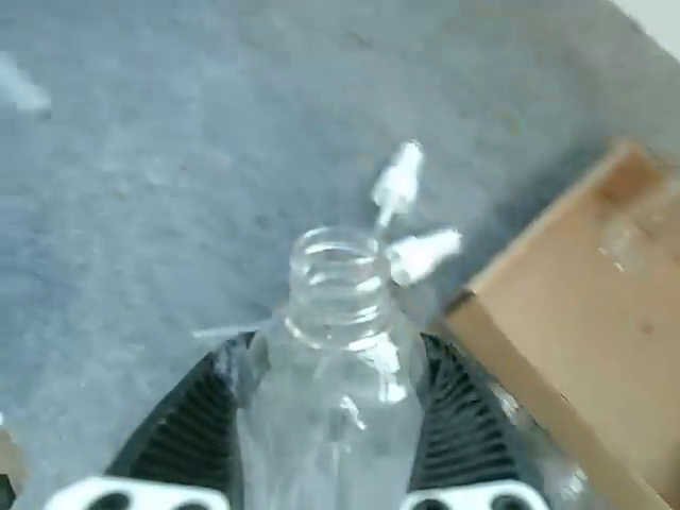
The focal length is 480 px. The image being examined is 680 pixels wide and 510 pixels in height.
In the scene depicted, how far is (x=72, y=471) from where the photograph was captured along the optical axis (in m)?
0.20

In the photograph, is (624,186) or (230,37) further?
(230,37)

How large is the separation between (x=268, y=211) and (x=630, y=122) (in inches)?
10.48

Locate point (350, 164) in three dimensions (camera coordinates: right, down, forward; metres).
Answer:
(-0.002, -0.056, 0.293)

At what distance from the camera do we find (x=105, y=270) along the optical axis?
24.4 centimetres

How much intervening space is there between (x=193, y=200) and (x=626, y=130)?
0.30 m

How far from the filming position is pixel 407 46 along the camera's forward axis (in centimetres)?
34.2

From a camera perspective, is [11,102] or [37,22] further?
[37,22]

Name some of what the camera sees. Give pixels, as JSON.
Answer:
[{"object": "clear open-necked bottle", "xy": [337, 351]}]

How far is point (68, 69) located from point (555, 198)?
0.31m

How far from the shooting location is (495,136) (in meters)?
0.32

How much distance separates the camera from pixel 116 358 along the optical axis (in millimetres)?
227

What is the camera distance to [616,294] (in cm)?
28.0

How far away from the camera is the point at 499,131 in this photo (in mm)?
322

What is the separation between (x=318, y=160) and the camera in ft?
0.95

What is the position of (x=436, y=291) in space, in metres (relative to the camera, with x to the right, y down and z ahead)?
(0.046, 0.020, 0.266)

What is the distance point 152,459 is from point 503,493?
5.7cm

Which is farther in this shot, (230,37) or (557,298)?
(230,37)
